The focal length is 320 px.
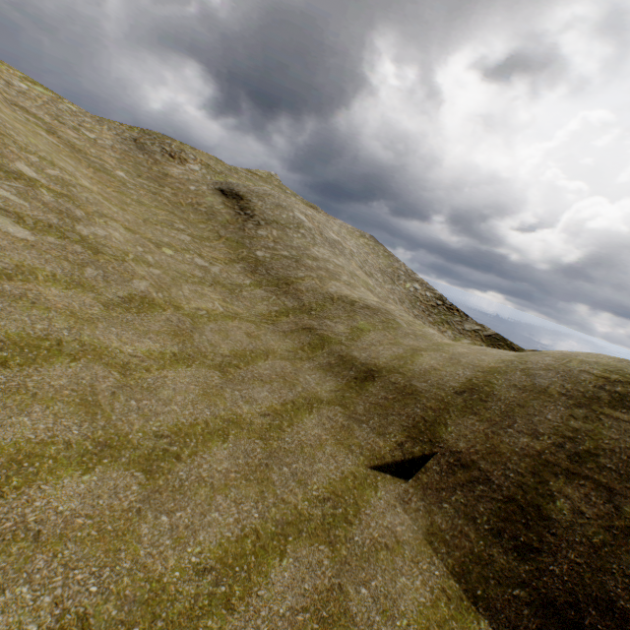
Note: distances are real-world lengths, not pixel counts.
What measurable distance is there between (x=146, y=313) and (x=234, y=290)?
5.82 m

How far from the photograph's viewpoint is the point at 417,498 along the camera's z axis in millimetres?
8359

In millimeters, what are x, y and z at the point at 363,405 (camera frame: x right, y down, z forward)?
(1687, 3119, 10906)

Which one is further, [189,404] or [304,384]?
[304,384]

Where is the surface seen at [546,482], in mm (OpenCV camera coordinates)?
(6181, 4475, 8398)

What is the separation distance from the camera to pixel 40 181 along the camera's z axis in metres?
13.3

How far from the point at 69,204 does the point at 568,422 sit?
20.5 meters

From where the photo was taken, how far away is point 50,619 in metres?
4.52

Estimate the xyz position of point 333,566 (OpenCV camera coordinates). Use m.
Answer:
(0.38, 5.26, 6.59)

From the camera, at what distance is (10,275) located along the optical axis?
884 centimetres

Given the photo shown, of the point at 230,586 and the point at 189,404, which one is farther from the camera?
the point at 189,404

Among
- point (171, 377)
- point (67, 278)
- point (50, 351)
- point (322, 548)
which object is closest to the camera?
point (322, 548)

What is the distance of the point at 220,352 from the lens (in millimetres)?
11641

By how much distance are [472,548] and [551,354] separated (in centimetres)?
996

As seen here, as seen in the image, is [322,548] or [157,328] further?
[157,328]

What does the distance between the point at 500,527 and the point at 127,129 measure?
4867 centimetres

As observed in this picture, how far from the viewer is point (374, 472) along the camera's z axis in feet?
29.1

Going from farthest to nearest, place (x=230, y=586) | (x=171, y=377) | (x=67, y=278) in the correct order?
(x=67, y=278) → (x=171, y=377) → (x=230, y=586)

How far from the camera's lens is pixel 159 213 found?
20859 millimetres

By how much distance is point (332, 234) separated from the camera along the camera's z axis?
112 ft

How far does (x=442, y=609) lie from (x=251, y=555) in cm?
410

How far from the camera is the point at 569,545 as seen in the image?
287 inches

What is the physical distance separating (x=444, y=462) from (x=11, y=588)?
9.33m
